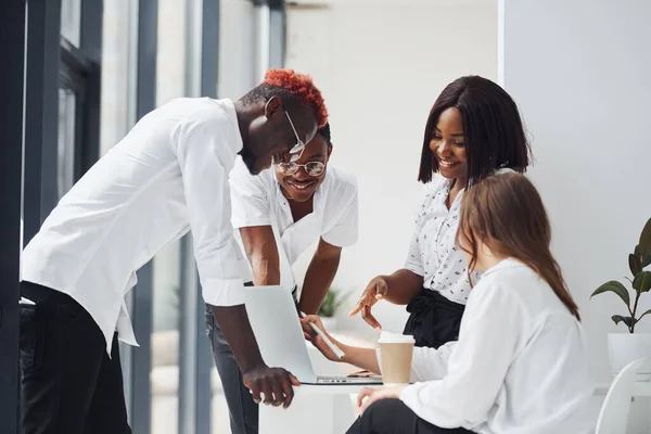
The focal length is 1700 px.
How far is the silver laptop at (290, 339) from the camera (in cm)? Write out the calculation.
Edge pixels: (244, 289), (376, 381)
Actual size ≈ 36.9 cm
Size in pixels = √((376 - 244)² + (381 - 289)²) = 161 px
Distance from the camera = focal length × actual size / size in pixels = 1700 × 36.9 / 161 = 389.6 cm
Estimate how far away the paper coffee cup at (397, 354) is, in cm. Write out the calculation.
Edge pixels: (395, 333), (395, 385)
Actual size ≈ 11.5 cm
Size in pixels = 385 - 333 = 52 px
Distance from the camera = focal length × actual size / size in pixels = 1700 × 11.5 / 52 = 376.0 cm
